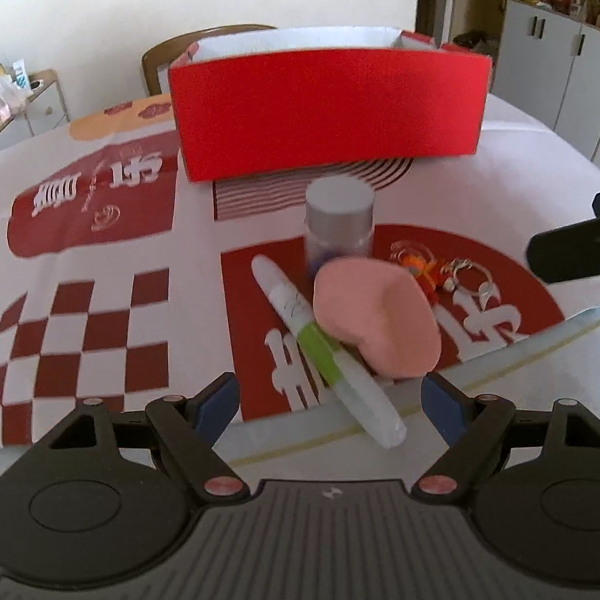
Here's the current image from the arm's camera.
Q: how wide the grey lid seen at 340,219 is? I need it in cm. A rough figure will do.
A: My estimate is 3 cm.
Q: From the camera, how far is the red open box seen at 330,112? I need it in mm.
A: It's 276 mm away.
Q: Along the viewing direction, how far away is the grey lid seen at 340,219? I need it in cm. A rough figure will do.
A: Approximately 19 cm.
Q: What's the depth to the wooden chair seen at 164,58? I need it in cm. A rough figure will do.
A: Maybe 87 cm.
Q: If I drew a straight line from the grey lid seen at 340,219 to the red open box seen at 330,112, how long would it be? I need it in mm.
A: It comes to 142 mm.
